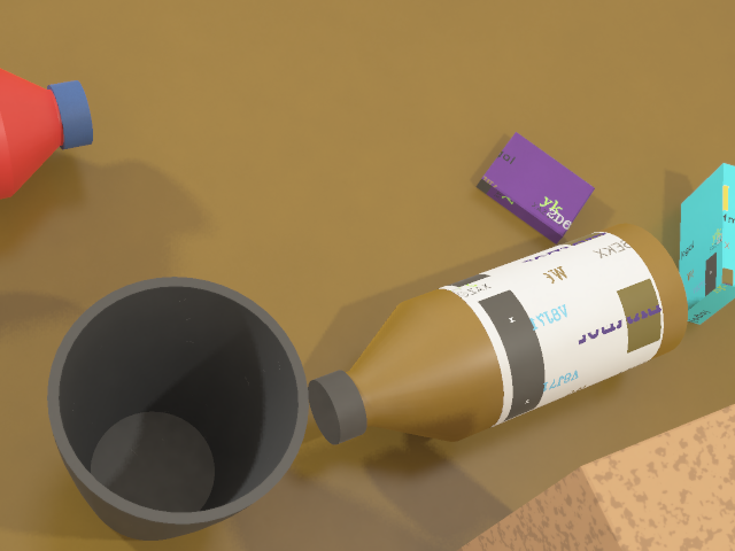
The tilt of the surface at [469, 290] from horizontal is 42°.
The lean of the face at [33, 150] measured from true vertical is 21°.
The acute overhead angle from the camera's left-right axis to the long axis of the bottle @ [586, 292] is 26°.
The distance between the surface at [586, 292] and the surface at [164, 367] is 19 cm.
